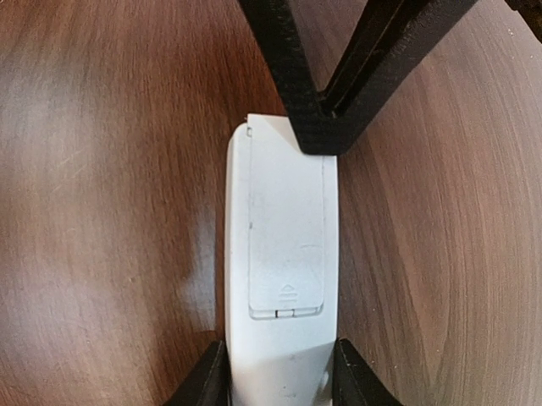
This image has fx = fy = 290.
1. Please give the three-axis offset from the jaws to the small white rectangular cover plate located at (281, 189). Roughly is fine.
0 mm right, 55 mm up and 19 mm forward in the hand's frame.
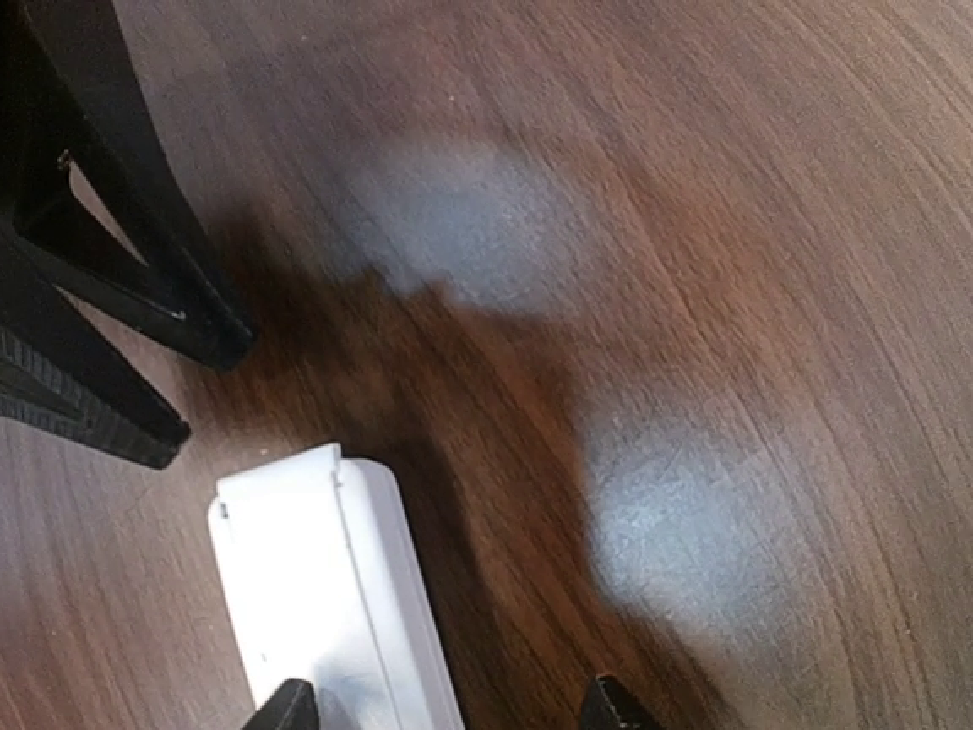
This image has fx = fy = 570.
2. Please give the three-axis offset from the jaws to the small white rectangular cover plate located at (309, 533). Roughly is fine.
25 mm left, 26 mm up and 18 mm forward in the hand's frame.
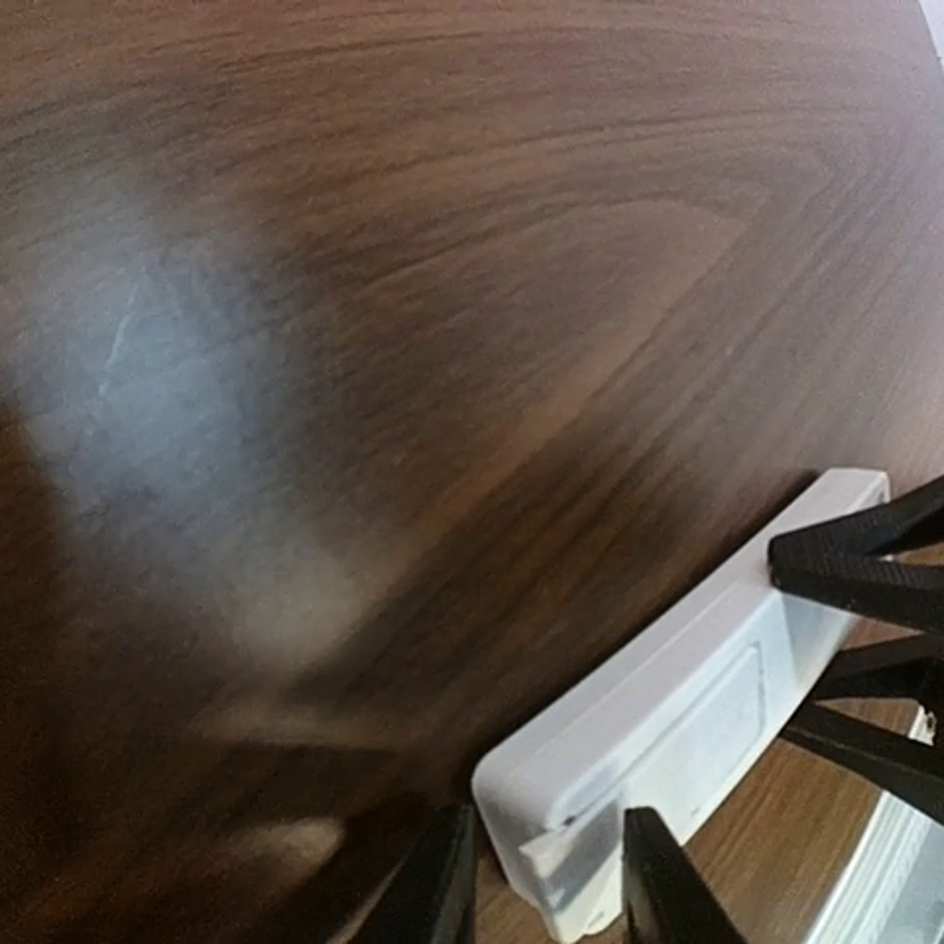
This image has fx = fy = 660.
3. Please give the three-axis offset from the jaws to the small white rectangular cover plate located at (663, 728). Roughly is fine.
19 mm right, 9 mm up and 15 mm forward in the hand's frame.
